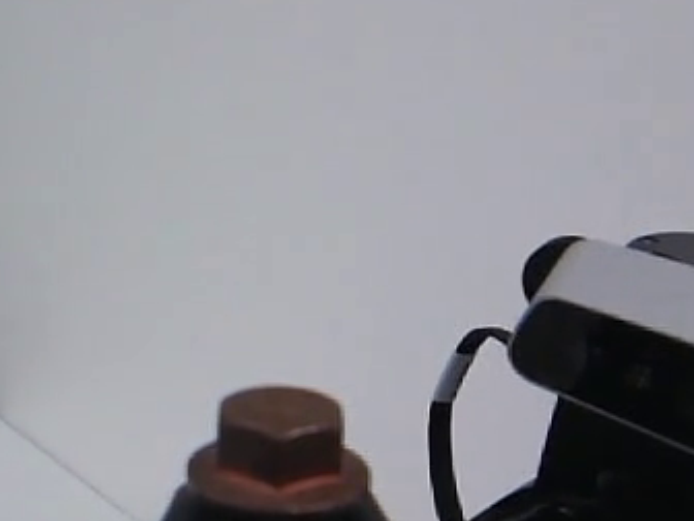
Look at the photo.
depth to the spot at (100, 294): 30.2 inches
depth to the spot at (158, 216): 29.2 inches
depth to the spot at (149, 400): 30.0 inches
